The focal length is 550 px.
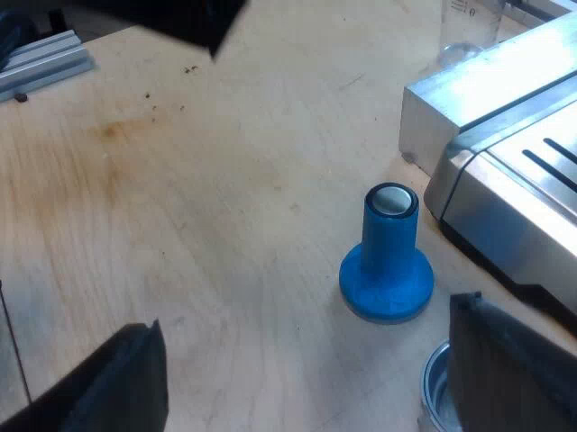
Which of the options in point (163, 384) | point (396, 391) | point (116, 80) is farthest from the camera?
point (116, 80)

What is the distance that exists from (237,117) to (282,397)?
22.7cm

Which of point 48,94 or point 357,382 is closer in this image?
point 357,382

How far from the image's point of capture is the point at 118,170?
388 mm

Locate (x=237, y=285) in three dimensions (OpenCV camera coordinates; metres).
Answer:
(-0.034, 0.034, 0.314)

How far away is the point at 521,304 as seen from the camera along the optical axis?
0.956 ft

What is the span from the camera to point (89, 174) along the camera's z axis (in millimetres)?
388

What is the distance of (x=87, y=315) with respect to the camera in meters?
0.31

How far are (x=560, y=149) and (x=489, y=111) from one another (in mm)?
50

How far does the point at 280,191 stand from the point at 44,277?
152 mm

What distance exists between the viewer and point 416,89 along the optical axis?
337 millimetres

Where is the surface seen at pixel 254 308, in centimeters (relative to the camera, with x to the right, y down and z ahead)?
(-2.3, 4.6, 30.3)

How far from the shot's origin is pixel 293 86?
438mm

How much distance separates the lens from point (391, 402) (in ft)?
0.86

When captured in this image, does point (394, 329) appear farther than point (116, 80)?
No

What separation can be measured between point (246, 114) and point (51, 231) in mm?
161

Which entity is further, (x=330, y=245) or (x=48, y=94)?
(x=48, y=94)

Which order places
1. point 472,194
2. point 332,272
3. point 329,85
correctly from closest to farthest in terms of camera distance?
point 472,194 < point 332,272 < point 329,85

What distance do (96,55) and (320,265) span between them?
1.023ft

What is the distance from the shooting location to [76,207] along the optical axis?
0.37 m

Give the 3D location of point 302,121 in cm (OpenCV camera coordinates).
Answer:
(0.4, -7.8, 40.9)

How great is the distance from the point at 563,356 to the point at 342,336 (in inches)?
8.21

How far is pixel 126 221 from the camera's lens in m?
0.35
